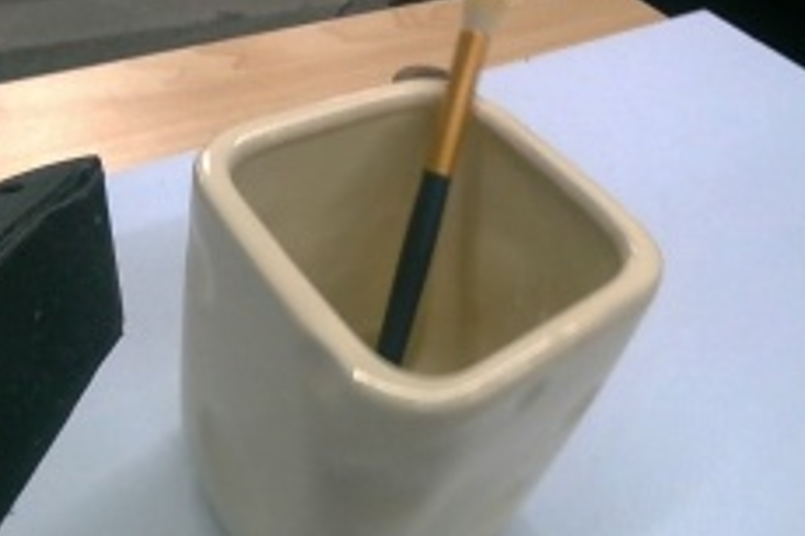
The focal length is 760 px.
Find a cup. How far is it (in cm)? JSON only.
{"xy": [369, 460], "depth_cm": 13.4}
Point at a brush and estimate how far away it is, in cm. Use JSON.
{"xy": [435, 194], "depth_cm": 18.4}
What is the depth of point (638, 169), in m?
0.38
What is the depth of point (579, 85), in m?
0.43
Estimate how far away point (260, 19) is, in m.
1.77
